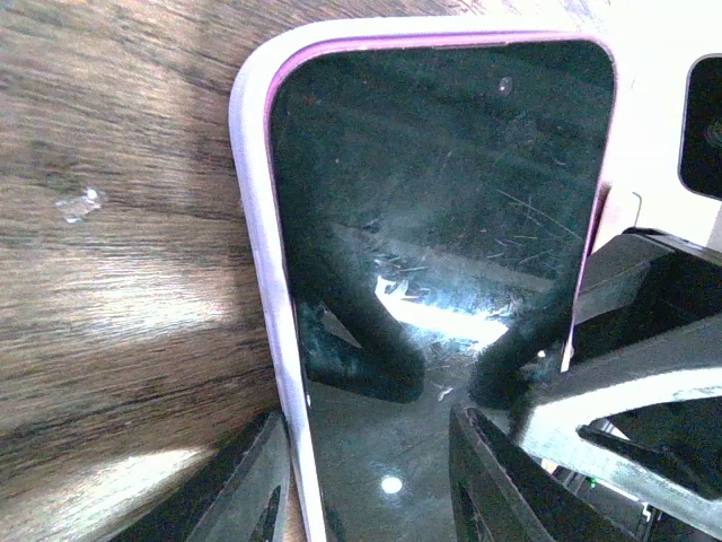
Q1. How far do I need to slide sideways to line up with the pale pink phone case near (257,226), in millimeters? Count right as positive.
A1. -19

